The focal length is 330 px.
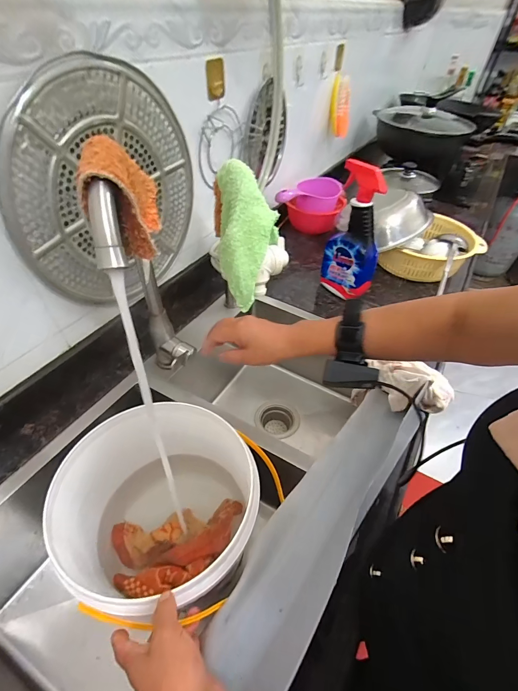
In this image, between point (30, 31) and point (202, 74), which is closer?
point (30, 31)

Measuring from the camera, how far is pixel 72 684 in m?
0.433

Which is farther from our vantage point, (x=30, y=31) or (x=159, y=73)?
(x=159, y=73)

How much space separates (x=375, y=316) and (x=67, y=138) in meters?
0.451

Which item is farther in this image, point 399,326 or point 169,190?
point 169,190

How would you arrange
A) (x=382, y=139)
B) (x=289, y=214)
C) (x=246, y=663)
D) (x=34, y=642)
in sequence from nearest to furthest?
(x=246, y=663) < (x=34, y=642) < (x=289, y=214) < (x=382, y=139)

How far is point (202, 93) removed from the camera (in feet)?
2.141

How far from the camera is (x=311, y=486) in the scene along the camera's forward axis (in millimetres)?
458

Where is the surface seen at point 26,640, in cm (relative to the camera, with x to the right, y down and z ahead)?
(-36.6, 47.0, 47.7)

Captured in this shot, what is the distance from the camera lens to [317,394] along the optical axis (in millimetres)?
866

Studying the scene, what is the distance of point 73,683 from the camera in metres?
0.434

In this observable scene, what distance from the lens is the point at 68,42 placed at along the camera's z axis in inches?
17.42

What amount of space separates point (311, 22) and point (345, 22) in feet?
1.000

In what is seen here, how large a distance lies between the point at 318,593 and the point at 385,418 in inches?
11.35

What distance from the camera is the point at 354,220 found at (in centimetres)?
72.9

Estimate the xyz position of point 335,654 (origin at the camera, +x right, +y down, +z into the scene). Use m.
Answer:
(0.085, 0.340, 0.319)

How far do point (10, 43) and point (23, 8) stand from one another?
0.124 ft

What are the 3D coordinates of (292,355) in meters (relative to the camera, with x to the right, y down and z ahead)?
(0.047, 0.019, 0.444)

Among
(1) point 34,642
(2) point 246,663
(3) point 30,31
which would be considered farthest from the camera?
(1) point 34,642

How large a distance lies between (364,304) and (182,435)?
1.741 ft

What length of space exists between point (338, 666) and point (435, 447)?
141.7cm

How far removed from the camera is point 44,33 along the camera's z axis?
41.8cm

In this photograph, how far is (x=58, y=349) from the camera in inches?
22.24
